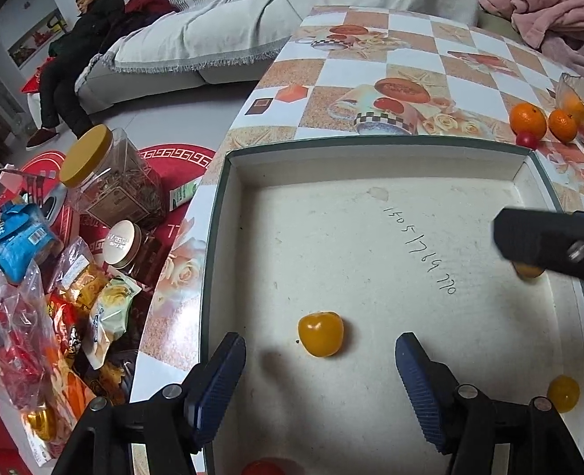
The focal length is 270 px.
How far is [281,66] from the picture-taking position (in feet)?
0.869

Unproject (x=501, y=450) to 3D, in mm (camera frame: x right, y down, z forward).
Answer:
(112, 114, 80)

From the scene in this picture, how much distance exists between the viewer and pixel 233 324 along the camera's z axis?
14.0 centimetres

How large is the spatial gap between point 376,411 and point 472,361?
5.8cm

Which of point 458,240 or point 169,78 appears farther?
point 169,78

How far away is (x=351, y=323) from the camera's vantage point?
0.132m

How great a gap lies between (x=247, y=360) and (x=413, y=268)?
102 millimetres

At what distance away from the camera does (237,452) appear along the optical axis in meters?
0.107

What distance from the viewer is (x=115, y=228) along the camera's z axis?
0.362 m

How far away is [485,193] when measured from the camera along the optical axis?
0.507ft

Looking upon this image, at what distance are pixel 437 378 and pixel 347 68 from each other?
28.4cm

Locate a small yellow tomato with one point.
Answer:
(563, 394)

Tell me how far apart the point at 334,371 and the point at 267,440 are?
0.052 metres

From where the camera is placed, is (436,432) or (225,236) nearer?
(436,432)

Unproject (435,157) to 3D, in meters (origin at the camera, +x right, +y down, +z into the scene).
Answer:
(0.089, -0.053, 0.153)

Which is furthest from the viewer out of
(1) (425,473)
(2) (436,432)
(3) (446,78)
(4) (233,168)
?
(3) (446,78)

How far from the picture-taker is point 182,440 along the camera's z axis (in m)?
0.055

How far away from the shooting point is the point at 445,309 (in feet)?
0.413

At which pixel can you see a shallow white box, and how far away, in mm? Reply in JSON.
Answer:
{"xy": [222, 246], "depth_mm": 143}
